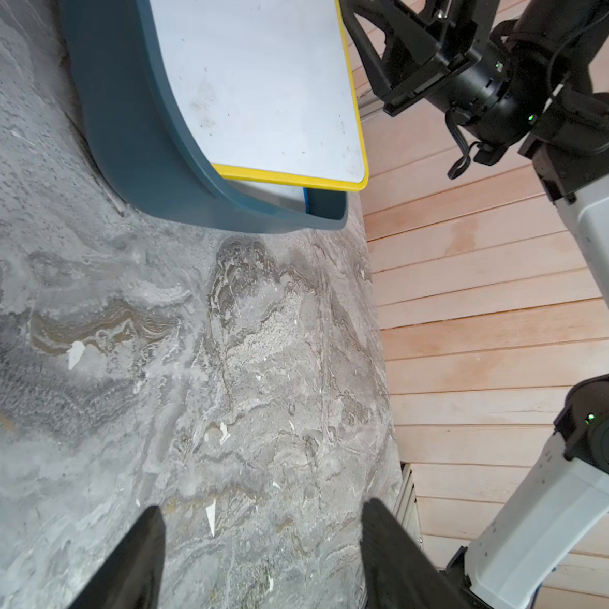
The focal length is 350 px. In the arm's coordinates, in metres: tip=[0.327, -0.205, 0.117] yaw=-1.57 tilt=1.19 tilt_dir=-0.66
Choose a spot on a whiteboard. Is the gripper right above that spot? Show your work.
Whiteboard: pixel (254, 57)
Where the gripper would land: (59, 494)
Error right in the image ~ 0.026 m
Error up in the image ~ 0.219 m
Image right, in the arm's axes = (cos(yaw), sin(yaw)) = (cos(-1.57), sin(-1.57)) = (0.001, -1.000)
Image up, in the arm's axes = (-sin(yaw), cos(yaw)) = (1.000, 0.001)
Move = error right * image right + error up * image up = 0.026 * (0.001, -1.000) + 0.219 * (1.000, 0.001) = (0.219, -0.026) m
New position = tip + move = (0.327, -0.205) + (0.219, -0.026) = (0.546, -0.231) m
Distance to move = sqrt(0.219**2 + (-0.026)**2) = 0.221 m
Lined up (within 0.02 m)? 0.221 >= 0.02, so no
